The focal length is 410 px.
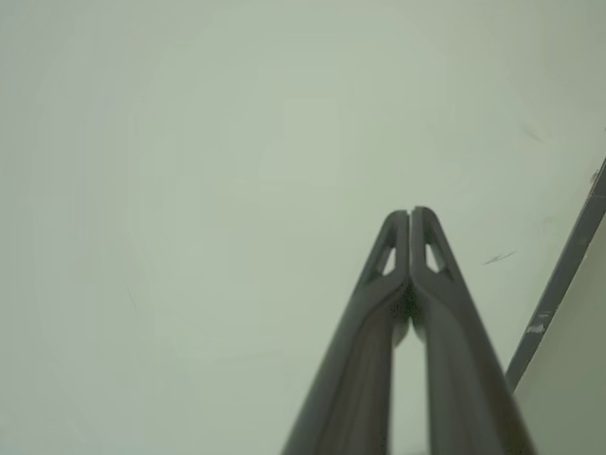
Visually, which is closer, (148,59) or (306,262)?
(148,59)

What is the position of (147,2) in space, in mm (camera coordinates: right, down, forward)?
(-177, -260, 496)

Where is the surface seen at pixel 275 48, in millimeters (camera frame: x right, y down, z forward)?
(-33, -226, 520)

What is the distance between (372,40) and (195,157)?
30.4 centimetres

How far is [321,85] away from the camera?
547mm

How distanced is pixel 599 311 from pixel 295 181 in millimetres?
553

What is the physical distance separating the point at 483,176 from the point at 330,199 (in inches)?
9.94

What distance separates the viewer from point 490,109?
542mm

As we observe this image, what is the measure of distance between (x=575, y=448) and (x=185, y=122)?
0.847 m

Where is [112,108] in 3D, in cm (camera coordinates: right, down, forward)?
(-23.8, -15.3, 56.9)

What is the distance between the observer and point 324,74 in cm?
53.6

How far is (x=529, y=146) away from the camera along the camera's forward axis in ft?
1.887

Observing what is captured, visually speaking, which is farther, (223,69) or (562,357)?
(562,357)

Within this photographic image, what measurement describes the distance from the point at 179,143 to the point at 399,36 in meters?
0.340

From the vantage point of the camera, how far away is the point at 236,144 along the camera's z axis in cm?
61.4

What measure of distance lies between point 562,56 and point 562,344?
53.7 centimetres

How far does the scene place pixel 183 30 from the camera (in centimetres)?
51.7

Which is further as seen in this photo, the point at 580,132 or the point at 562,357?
the point at 562,357

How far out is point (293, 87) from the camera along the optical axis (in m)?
0.551

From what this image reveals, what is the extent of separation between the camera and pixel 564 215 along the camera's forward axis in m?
0.656

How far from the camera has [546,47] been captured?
0.478 meters
